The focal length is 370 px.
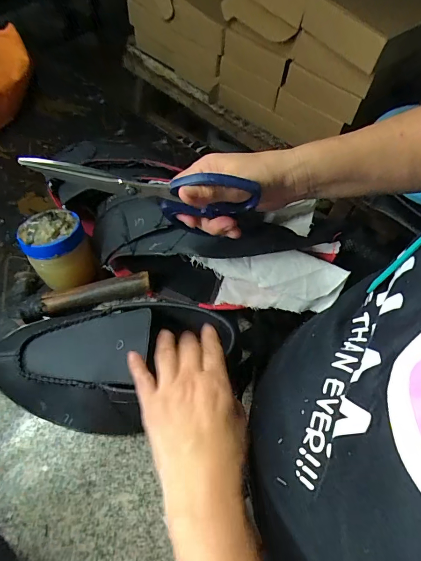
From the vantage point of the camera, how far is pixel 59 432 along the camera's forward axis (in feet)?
1.32

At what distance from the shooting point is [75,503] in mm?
370

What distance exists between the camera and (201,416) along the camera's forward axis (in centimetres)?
27.7

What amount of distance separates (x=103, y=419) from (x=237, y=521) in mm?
198

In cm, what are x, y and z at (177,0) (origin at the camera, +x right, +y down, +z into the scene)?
(-9.7, -83.5, 108.9)

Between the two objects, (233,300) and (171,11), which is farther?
(171,11)

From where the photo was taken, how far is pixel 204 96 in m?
1.25

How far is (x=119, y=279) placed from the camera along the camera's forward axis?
469 mm

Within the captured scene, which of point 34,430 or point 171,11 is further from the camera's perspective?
point 171,11

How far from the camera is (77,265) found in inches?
18.47

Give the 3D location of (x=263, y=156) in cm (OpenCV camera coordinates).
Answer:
(4.7, -11.1, 32.8)

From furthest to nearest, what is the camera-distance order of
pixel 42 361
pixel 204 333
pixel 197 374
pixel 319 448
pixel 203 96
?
pixel 203 96 > pixel 42 361 > pixel 204 333 > pixel 197 374 > pixel 319 448

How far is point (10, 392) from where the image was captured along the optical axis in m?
0.41

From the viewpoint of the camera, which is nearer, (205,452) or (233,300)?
(205,452)

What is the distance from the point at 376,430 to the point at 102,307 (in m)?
0.38

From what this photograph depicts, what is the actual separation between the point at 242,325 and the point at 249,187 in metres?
0.21

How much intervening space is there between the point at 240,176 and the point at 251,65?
785mm

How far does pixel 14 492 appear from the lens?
14.70 inches

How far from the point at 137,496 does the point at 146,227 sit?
0.942ft

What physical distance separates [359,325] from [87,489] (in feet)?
1.03

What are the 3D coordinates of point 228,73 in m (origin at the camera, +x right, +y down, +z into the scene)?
(0.053, -0.629, 1.113)

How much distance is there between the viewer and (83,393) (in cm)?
37.8

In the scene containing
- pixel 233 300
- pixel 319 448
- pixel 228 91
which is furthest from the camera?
pixel 228 91
